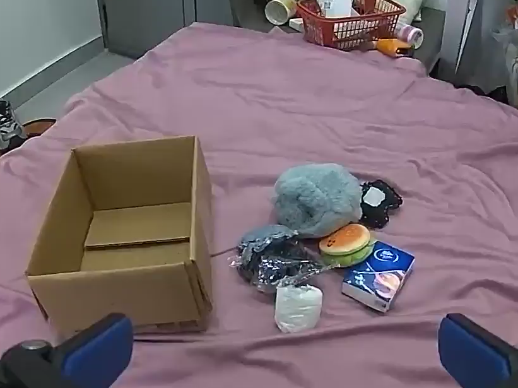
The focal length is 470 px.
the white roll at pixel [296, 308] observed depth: 399 mm
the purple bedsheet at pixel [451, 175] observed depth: 567 mm
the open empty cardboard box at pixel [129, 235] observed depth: 497 mm
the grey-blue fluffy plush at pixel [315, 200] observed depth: 448 mm
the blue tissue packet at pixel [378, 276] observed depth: 437 mm
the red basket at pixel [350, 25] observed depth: 824 mm
